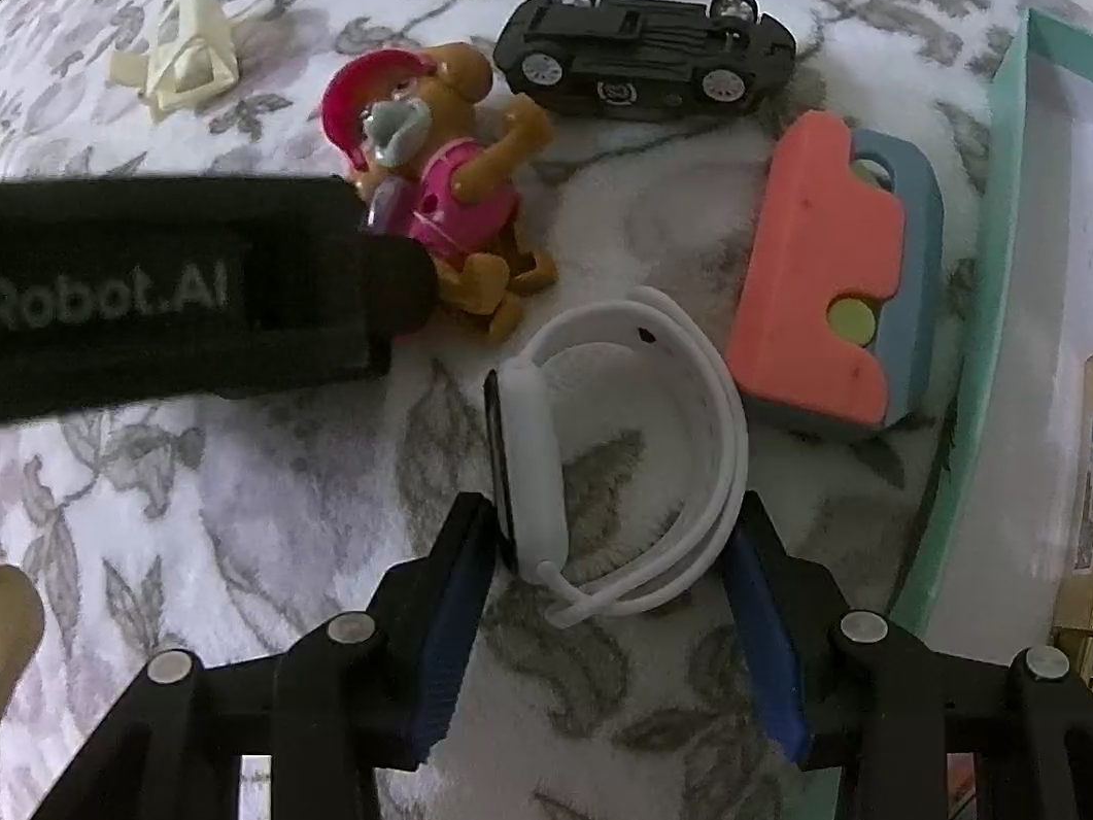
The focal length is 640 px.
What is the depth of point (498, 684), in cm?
11.6
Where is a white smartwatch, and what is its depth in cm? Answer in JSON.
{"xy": [526, 464], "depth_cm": 10.9}
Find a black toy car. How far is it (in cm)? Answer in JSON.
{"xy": [652, 60], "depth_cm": 14.0}
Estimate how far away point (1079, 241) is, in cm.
13.0
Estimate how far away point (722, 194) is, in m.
0.15
